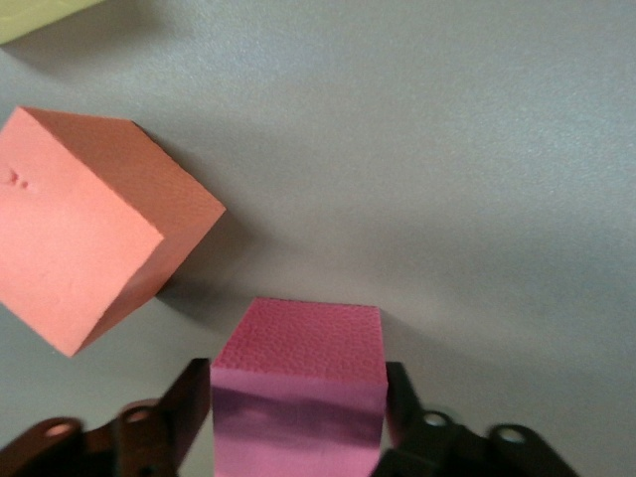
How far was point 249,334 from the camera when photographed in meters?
0.148

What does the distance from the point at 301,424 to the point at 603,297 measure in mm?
143

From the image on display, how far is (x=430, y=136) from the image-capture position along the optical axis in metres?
0.160

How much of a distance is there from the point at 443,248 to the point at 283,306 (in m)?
0.076

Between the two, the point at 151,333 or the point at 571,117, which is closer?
the point at 571,117

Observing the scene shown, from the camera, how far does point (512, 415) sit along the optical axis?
187 mm

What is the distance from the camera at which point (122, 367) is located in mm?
204

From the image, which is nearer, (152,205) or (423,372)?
(152,205)

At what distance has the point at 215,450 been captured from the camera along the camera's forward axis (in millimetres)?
135

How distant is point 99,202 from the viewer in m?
0.118

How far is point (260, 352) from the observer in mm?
137

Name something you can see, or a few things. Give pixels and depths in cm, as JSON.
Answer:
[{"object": "deep pink block", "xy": [299, 383], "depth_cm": 12.5}]

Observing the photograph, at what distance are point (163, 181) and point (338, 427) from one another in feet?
0.363

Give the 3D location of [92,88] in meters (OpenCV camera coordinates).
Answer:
(-0.101, -0.068, 0.169)

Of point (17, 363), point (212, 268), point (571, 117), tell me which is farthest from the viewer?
point (17, 363)

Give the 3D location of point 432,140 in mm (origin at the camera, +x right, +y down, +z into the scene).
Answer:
(47, -42, 160)

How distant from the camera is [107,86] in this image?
0.168m

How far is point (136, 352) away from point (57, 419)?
99 millimetres
